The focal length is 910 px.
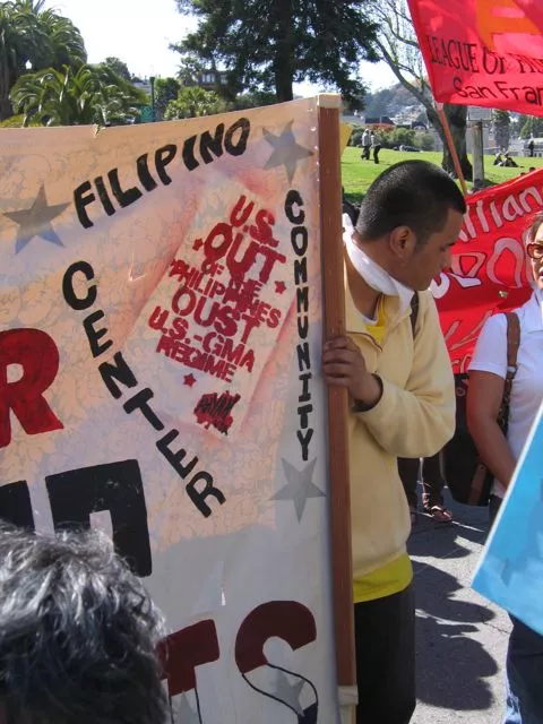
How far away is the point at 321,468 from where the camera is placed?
1939mm

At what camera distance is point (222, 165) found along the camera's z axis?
1804 mm

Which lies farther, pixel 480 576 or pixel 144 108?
pixel 144 108

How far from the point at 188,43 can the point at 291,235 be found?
122 feet

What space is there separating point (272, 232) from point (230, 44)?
35.5 metres

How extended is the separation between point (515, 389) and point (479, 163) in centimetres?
577

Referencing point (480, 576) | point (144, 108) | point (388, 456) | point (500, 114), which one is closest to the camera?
point (480, 576)

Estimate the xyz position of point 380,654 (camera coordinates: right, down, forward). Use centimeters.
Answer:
(25, 67, 209)

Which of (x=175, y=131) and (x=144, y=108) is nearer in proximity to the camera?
(x=175, y=131)

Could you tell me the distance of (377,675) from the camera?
210cm

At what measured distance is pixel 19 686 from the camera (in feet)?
2.70

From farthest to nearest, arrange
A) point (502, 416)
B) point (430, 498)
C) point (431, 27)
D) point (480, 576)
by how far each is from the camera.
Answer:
point (430, 498)
point (431, 27)
point (502, 416)
point (480, 576)

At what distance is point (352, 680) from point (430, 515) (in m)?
2.92

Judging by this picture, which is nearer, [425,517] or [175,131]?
[175,131]

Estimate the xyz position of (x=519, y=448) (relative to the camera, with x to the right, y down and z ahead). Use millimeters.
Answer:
(664, 232, 2432)

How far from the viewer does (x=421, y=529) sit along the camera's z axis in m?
4.68

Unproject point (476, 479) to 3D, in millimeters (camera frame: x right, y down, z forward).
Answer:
(587, 335, 2600)

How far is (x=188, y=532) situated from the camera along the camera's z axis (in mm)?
1806

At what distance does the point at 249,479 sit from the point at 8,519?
0.49 m

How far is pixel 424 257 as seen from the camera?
2057 mm

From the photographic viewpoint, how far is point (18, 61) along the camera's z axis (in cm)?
4441

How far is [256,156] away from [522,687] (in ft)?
4.89

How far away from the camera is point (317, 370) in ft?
6.31
